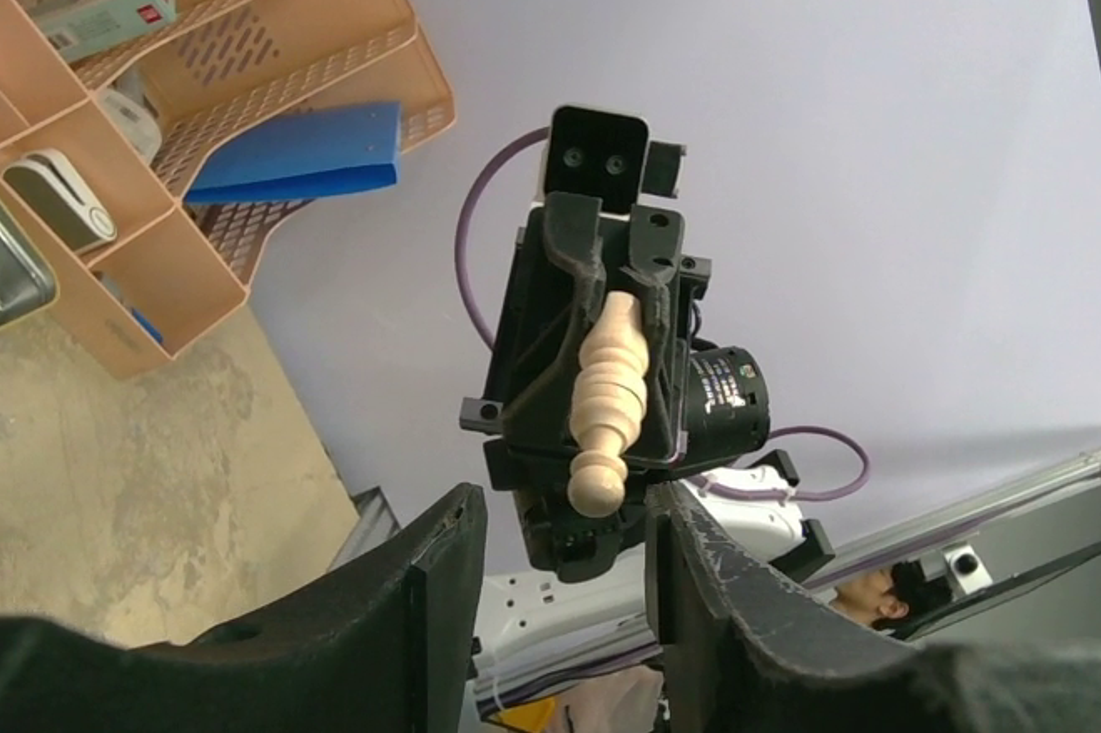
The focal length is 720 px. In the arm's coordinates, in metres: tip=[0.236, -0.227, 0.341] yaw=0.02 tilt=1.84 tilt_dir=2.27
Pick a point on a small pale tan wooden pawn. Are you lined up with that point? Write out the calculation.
Small pale tan wooden pawn: pixel (608, 389)
Going straight down, the gripper lands at: (574, 497)
Error right in the picture ≈ -0.017 m (as if seen from straight overhead; perspective puts the point's pixel right of the landing spot)
Error up in the picture ≈ 0.011 m
Picture right, in the arm's axes = (cos(yaw), sin(yaw)) = (cos(0.02), sin(0.02)) = (1.000, 0.020)
Picture up, in the arm's axes = (-sin(yaw), cos(yaw)) = (-0.020, 1.000)
Move = error right × picture right + error up × picture up = -0.017 × (1.000, 0.020) + 0.011 × (-0.020, 1.000) = (-0.017, 0.011) m
New position = tip + move = (0.236, -0.227) + (-0.017, 0.011) = (0.219, -0.216) m
Distance to move = √((-0.017)² + 0.011²) = 0.02025 m
Lined up (within 0.02 m)? 0.02025 ≥ 0.02, so no
